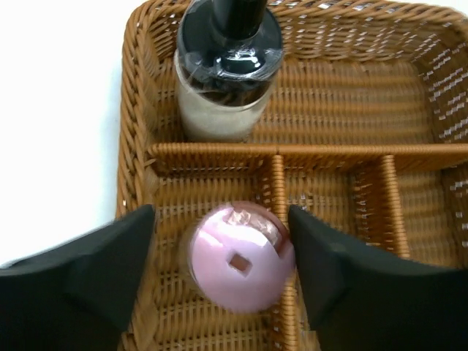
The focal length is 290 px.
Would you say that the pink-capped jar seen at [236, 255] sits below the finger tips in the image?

Yes.

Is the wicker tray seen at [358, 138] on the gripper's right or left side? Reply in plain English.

I'd say right.

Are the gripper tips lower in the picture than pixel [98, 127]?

Yes.

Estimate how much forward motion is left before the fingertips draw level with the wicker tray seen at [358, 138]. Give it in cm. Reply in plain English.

It's 11.4 centimeters.

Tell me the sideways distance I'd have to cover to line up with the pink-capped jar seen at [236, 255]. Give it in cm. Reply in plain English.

0.8 centimeters to the right, more or less.

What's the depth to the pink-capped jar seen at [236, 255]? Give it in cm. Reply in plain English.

12.6 centimeters.

